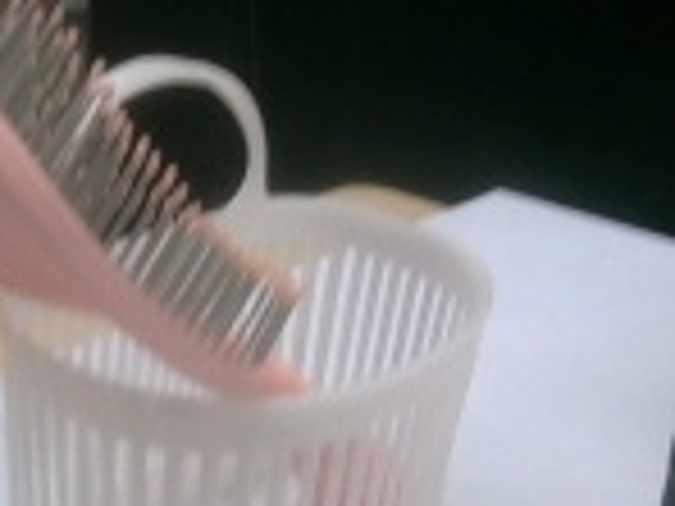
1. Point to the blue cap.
No blue cap in view
